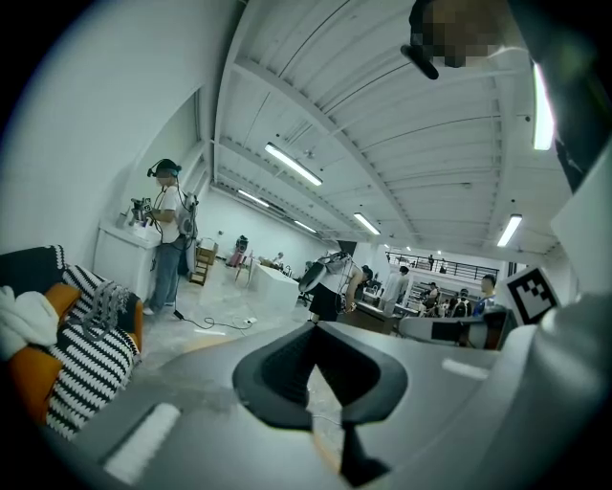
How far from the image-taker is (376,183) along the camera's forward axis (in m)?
2.142

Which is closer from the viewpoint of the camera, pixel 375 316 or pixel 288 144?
pixel 375 316

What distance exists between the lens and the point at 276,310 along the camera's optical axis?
2.596 metres

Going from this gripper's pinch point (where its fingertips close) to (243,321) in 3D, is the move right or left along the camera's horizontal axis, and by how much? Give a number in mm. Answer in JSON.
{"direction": "left", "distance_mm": 943}

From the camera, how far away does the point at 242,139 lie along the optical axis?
2264 millimetres

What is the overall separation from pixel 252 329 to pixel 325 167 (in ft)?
9.433

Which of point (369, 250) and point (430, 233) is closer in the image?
point (430, 233)

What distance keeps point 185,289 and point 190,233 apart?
130.8 cm

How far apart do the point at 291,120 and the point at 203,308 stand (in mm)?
2860

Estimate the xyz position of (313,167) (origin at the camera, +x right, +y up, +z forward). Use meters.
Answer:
(0.022, 1.611, 2.610)

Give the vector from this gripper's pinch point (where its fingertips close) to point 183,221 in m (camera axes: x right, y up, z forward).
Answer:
(-1.151, 0.308, 0.915)

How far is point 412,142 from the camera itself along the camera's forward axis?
1.319 meters

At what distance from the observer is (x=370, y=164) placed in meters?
2.009

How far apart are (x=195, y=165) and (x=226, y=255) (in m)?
2.631

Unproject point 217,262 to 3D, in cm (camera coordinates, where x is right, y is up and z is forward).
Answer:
(-291.2, -38.6, 400.0)

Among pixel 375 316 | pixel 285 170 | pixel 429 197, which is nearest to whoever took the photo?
pixel 375 316

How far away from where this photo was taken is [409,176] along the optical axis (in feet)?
6.181

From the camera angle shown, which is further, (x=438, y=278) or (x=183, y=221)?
(x=438, y=278)

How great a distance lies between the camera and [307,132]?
1.801 m

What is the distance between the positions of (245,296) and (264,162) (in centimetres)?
286.1

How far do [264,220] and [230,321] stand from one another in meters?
3.470

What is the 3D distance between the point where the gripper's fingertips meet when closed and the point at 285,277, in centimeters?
341.7

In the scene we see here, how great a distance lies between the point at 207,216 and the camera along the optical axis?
3820mm

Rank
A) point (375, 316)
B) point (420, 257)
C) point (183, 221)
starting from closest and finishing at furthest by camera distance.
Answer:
point (183, 221) → point (375, 316) → point (420, 257)

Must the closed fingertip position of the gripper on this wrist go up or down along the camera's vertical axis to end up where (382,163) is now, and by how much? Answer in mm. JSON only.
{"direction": "up", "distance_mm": 1380}

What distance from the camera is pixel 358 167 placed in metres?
1.945

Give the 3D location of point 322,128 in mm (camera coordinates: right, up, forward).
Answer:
(130, 1479, 1456)
